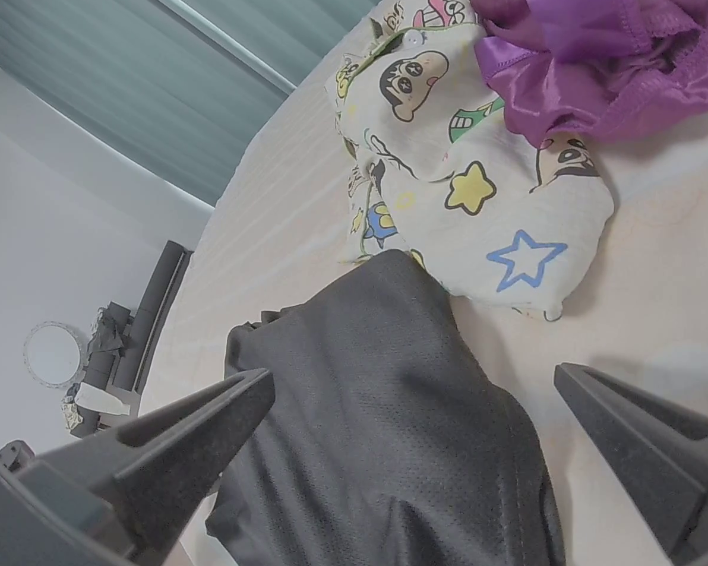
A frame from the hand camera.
How far into the scene is the surface at (x=566, y=448), counting from the camera (centimetres)? Roughly is fine. Answer in JSON.
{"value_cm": 9}
Give an estimate of the distance between the surface at (x=314, y=236) and the surface at (x=208, y=228). I need it in centimetres. Roughly is fine. Answer in JSON.
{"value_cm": 108}
distance from camera to the surface at (x=464, y=24) (centimetres)? Roughly is fine. Answer in JSON.
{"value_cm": 15}
Distance of the surface at (x=392, y=39) from the lens (centimetres)? Roughly is fine. Answer in JSON.
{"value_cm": 17}
Depth to the surface at (x=208, y=228), please. I need it in centimetres. Roughly is fine. Answer in JSON.
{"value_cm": 123}
